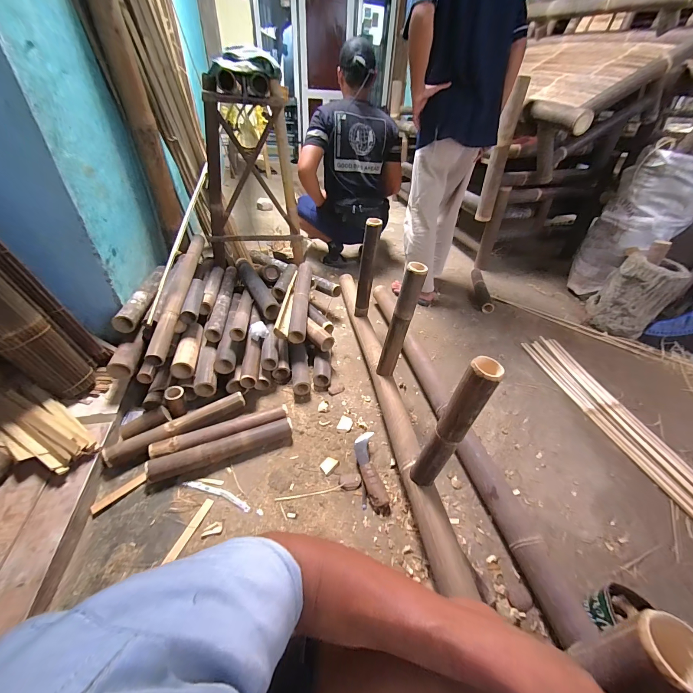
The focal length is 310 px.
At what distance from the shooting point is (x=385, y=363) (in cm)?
103.9

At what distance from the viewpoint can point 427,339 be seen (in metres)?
1.414

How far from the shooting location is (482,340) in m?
1.402

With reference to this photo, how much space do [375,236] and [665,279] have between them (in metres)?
1.204

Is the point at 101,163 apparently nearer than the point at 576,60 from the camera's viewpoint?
Yes

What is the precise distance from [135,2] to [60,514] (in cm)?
152.3

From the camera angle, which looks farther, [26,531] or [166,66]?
[166,66]

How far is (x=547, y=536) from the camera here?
2.615 ft

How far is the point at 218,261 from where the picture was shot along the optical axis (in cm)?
154.7

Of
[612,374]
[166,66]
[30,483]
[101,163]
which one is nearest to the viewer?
[30,483]

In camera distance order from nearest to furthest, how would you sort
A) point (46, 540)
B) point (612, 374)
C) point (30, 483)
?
point (46, 540) < point (30, 483) < point (612, 374)

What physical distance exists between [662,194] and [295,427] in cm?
177.4

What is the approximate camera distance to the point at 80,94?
0.899 m

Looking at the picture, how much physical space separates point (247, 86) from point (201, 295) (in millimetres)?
772

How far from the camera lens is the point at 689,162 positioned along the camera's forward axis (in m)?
1.204

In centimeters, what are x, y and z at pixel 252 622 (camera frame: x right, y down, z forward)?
(-6.1, 17.9, 20.0)

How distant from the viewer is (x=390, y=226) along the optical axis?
8.270 ft

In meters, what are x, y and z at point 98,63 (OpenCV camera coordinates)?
(-0.802, -0.916, 0.996)

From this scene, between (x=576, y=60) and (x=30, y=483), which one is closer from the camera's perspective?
(x=30, y=483)

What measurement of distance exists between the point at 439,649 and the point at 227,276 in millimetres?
1473

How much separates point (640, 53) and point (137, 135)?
1.986 meters

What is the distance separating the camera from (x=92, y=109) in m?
0.953

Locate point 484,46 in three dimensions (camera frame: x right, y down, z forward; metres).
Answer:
(0.476, -1.034, 1.061)
